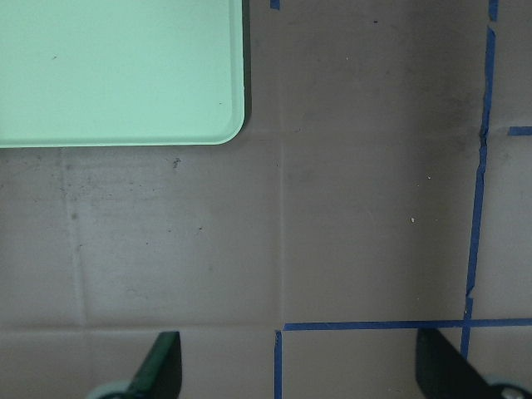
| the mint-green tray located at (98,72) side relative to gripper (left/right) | left |
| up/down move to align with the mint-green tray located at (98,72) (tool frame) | 17 centimetres up |
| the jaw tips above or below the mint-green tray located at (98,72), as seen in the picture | below |
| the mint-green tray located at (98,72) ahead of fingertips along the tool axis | 28 centimetres |
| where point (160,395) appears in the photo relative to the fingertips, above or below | below |
